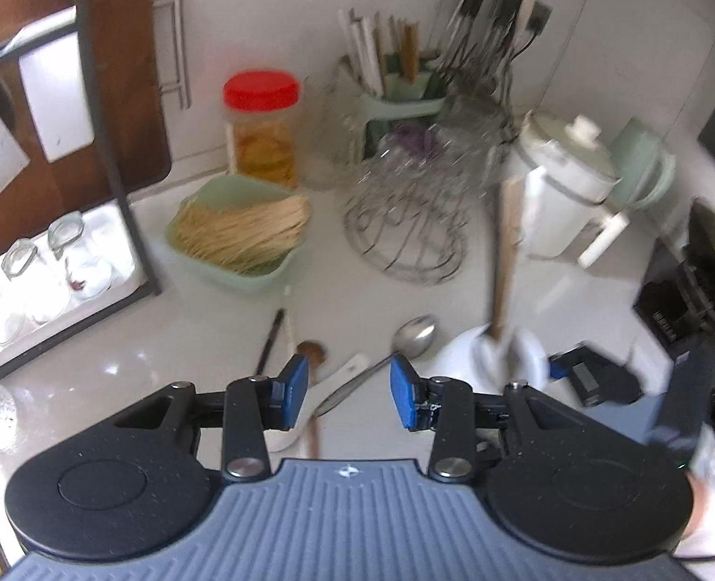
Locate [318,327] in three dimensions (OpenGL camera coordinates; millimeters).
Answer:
(-41, -39, -370)

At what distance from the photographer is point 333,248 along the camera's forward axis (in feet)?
1.44

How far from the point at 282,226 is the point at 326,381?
158 millimetres

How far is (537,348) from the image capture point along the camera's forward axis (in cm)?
25.2

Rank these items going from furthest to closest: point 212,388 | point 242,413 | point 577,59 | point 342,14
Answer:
point 577,59 > point 342,14 > point 212,388 > point 242,413

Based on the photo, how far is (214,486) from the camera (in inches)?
2.10

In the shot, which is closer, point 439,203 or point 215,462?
point 215,462

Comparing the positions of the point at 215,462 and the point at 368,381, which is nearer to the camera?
the point at 215,462

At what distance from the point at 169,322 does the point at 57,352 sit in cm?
14.5

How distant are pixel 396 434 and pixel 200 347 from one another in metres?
0.21

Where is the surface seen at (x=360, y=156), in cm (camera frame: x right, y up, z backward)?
(0.5, 18.2, -45.6)

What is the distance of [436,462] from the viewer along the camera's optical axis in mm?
61

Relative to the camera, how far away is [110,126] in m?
0.26

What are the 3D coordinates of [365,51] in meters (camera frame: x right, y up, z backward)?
(0.011, 0.292, -0.359)

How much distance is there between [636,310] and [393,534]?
0.69 metres

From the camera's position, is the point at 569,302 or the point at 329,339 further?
the point at 569,302

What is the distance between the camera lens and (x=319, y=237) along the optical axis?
0.45 metres

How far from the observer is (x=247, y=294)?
0.37 meters

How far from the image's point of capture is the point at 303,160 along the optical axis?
0.47 metres

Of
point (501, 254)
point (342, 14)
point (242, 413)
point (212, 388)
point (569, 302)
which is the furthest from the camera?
point (569, 302)

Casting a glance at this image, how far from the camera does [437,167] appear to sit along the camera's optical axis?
1.459 feet

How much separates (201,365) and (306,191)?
0.29 meters

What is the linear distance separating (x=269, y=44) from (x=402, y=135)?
215mm
